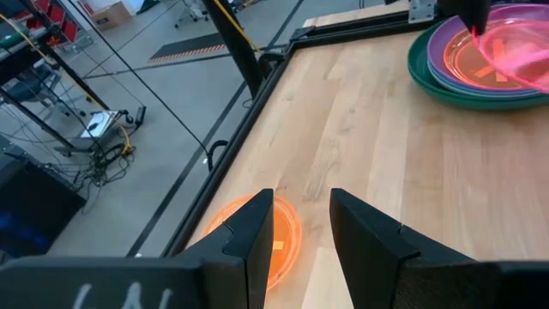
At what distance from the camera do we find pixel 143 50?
459.1cm

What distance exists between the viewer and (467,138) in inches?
15.55

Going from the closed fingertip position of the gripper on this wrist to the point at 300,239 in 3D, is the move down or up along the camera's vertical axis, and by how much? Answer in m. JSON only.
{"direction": "down", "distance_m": 0.093}

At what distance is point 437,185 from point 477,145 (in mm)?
88

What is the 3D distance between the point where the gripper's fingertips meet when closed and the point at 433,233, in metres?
0.287

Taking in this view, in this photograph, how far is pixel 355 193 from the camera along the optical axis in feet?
1.311

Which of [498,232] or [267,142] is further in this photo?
[267,142]

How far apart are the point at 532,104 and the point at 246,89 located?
2331 mm

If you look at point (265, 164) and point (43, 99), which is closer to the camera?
point (265, 164)

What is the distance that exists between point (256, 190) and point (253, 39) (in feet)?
10.318

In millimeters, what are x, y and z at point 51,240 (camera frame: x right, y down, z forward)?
(-1704, 629, 2075)

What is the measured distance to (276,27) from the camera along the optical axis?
329.3 cm

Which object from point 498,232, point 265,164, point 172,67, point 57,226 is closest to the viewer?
point 498,232

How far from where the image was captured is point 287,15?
11.336 feet

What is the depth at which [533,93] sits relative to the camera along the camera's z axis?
0.358m

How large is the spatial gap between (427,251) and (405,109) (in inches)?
18.44

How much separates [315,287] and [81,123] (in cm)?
361.9

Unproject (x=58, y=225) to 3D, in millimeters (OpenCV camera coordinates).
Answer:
(-1676, 522, 2113)

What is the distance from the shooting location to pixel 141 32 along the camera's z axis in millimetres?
5263

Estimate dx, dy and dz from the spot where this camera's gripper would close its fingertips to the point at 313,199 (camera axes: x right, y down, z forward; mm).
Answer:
(45, 44, 308)

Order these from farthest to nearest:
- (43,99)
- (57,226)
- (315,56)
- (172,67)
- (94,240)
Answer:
(172,67) > (43,99) > (57,226) > (94,240) > (315,56)

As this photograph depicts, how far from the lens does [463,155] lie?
14.97 inches

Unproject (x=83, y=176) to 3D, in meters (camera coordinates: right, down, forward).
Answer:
(-1.735, 0.171, 2.474)

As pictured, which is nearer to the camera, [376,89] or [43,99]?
[376,89]

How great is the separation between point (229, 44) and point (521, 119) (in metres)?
1.569

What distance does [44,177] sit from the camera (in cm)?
201.9

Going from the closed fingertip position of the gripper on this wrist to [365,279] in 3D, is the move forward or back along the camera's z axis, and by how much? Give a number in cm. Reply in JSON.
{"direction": "back", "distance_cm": 3.3}
